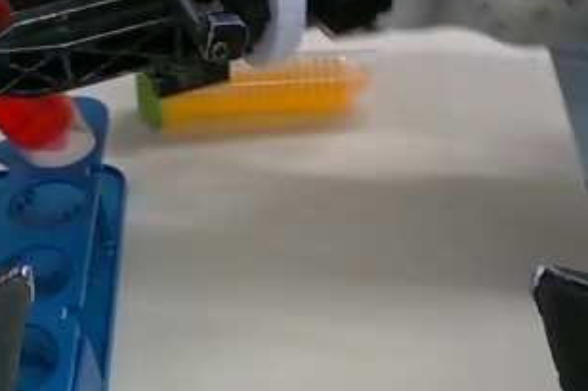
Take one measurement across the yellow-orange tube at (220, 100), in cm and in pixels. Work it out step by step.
Physical size ~ 10.9 cm
Opposite edges: (141, 107), (365, 88)
Size in the image = sqrt((365 - 141)**2 + (107 - 88)**2) = 225 px
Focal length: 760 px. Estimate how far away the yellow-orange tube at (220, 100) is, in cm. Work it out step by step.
Depth = focal length * physical size / size in the image = 760 * 10.9 / 225 = 36.8 cm
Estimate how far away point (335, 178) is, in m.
0.33
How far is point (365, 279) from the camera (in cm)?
29.0
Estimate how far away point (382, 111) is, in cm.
36.8
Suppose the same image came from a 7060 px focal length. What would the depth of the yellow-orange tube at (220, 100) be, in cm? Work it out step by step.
Depth = focal length * physical size / size in the image = 7060 * 10.9 / 225 = 342.0 cm
